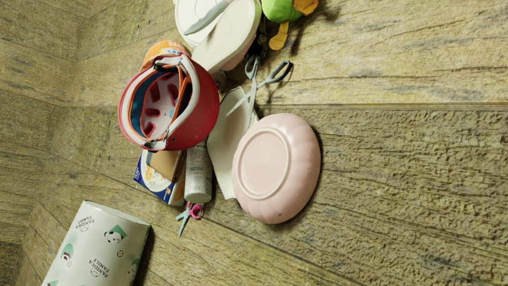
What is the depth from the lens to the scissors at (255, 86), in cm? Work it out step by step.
Edges: (290, 61), (243, 127)
Actual size across the line of sight ≈ 15.6 cm
Size in pixels = √((290 - 243)² + (127 - 61)²) = 81 px
Focal length ≈ 570 px
Distance from the camera = focal length × actual size / size in pixels = 570 × 15.6 / 81 = 109.8 cm
